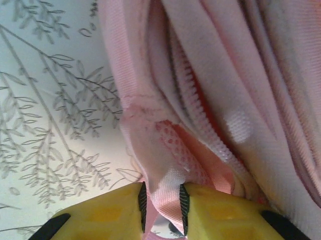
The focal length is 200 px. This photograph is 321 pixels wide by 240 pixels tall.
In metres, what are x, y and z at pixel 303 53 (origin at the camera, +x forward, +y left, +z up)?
(0.079, -0.058, 0.027)

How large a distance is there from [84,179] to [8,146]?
0.136 ft

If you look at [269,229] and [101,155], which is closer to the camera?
[269,229]

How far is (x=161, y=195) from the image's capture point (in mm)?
95

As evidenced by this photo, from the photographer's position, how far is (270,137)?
2.86 inches

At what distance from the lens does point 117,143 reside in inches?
4.45

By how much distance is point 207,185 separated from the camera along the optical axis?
0.313 ft

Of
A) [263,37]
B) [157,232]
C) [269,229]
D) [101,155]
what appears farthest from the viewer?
[157,232]

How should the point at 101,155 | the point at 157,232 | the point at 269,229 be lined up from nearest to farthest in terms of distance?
the point at 269,229, the point at 101,155, the point at 157,232

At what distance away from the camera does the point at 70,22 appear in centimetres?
8.5

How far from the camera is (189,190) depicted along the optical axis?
8.0cm

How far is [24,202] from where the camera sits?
0.105 meters

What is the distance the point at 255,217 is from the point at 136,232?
4.4 cm

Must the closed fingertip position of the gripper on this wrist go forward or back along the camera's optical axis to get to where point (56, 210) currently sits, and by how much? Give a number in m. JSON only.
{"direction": "forward", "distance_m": 0.020}

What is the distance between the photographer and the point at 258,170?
75mm

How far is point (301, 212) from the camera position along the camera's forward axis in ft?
0.233

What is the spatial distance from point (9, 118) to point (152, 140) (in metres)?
0.067

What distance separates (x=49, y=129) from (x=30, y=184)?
0.110 ft

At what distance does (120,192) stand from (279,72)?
84mm

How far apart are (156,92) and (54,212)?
0.308ft

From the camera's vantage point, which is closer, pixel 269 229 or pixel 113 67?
pixel 269 229

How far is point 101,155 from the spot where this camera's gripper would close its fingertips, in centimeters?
4.3

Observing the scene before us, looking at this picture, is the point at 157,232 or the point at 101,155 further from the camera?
the point at 157,232

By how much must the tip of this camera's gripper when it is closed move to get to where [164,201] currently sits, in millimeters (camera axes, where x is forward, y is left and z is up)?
(2, 1, -6)

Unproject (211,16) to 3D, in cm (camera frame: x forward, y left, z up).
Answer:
(7.5, -1.9, 4.0)

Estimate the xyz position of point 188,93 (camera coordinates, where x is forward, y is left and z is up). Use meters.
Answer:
(0.082, -0.011, 0.011)

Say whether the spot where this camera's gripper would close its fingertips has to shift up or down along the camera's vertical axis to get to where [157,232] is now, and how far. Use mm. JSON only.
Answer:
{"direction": "down", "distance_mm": 51}
